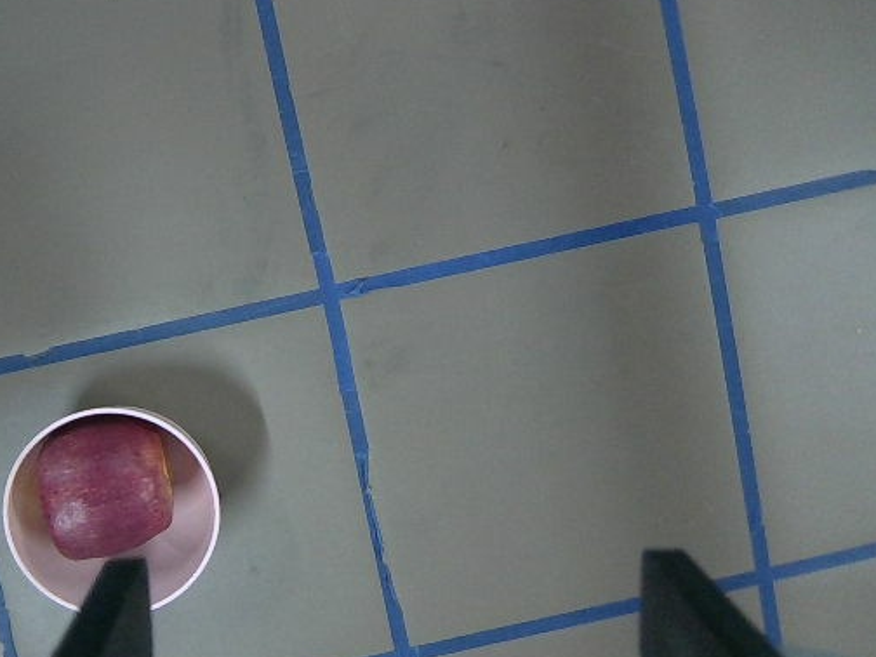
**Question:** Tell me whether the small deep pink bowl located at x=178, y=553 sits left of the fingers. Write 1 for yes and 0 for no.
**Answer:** 1

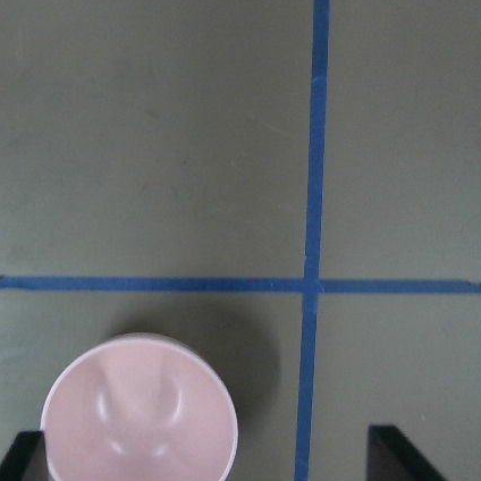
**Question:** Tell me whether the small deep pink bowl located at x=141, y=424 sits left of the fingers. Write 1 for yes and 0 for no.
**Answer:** 1

